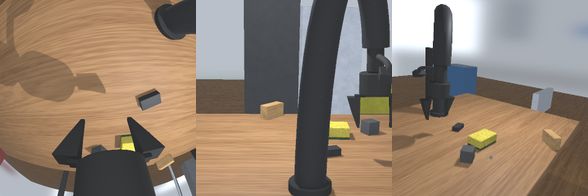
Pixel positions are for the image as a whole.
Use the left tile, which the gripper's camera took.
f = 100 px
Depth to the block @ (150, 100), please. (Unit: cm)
Somewhere near 21.7 cm.
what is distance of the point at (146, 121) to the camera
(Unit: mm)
269 mm, roughly.
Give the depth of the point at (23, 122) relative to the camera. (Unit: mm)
Approximately 301 mm.
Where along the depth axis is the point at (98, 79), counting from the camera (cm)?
Its depth is about 22.3 cm.
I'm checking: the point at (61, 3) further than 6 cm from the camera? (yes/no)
yes
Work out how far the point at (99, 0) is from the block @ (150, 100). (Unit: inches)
Roughly 10.0 in.
